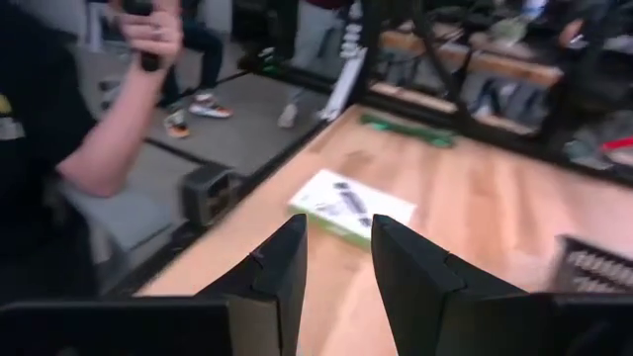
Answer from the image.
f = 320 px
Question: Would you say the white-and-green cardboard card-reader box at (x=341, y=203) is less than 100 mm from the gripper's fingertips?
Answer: No.

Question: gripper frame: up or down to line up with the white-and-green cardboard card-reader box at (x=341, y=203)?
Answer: Down.

